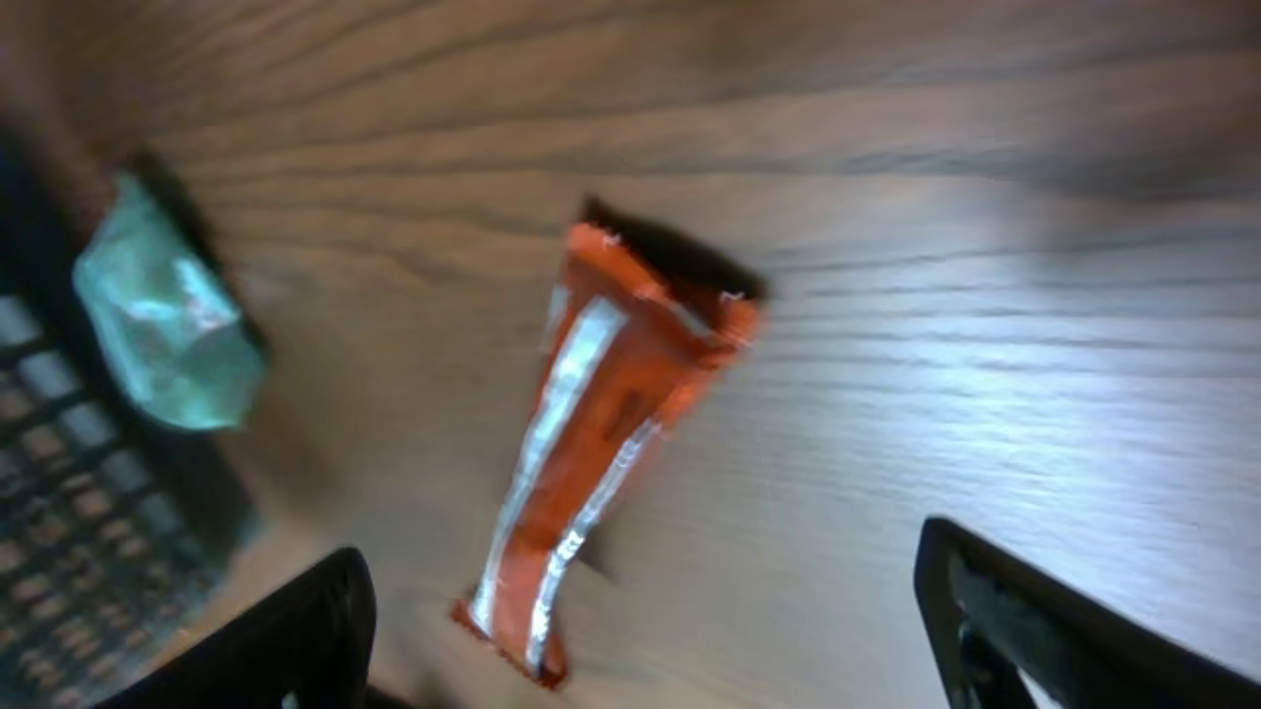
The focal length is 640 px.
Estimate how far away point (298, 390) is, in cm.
31.8
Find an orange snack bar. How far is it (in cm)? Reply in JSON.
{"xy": [655, 302], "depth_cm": 14.6}
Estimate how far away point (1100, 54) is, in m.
0.093
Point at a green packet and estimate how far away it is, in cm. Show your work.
Position in the image: (168, 322)
Opposite edges: (98, 230), (234, 426)
Size in pixels = sqrt((234 - 98)^2 + (426 - 230)^2) = 239 px
Real size: about 9.8 cm
Distance from the camera = focal length * real size / size in pixels = 640 * 9.8 / 239 = 26.2 cm
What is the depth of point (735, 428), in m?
0.169
